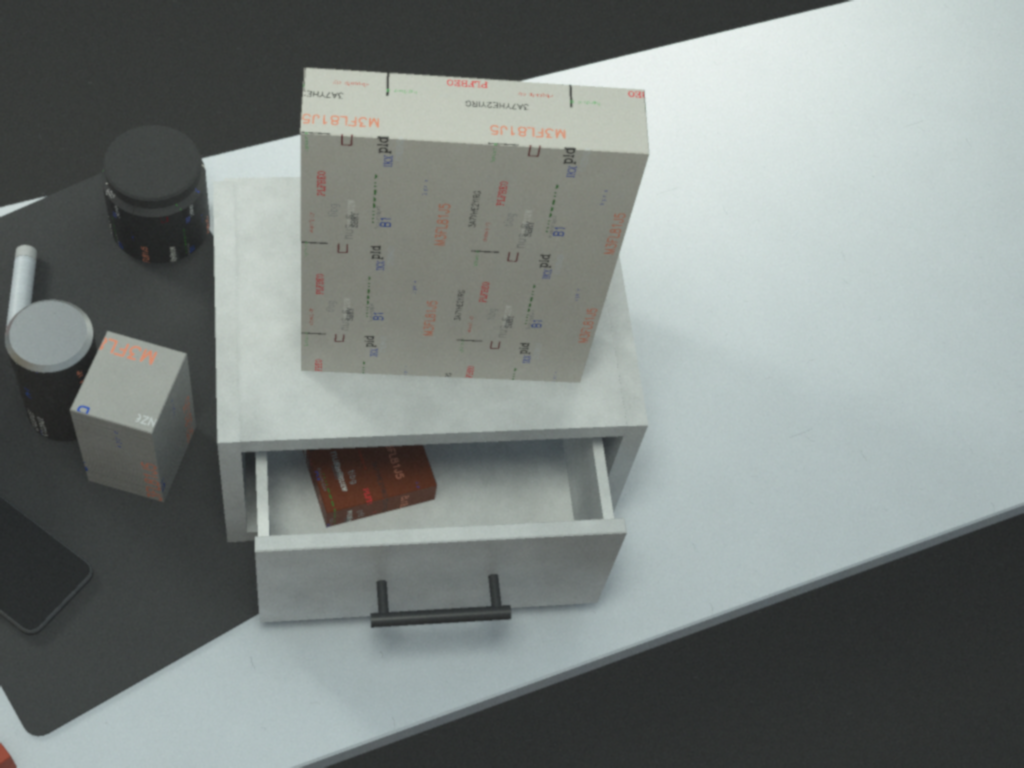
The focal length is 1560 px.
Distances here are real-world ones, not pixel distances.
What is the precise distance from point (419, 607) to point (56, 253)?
18.44 inches

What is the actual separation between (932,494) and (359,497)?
50.4 cm

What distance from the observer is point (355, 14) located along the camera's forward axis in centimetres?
253.0

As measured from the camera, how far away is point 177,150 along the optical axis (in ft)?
4.389

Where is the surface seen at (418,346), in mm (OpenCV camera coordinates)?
(-67, -27, 1127)

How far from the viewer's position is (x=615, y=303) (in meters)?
1.217

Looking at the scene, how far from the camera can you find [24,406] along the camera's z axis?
130.5 centimetres

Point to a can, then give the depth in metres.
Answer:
(50, 363), 1.191 metres

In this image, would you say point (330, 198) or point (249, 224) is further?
point (249, 224)

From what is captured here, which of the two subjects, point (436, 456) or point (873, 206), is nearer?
point (436, 456)

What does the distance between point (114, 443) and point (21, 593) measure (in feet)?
0.457

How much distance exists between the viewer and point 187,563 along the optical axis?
1.252 m

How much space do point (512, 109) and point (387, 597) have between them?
40.3 cm

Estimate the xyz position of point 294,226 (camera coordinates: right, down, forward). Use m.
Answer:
(-0.170, -0.123, 1.219)

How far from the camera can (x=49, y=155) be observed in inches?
91.44

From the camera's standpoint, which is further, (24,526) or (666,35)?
(666,35)

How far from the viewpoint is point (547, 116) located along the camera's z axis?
3.099 ft

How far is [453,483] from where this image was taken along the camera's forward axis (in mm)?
1294
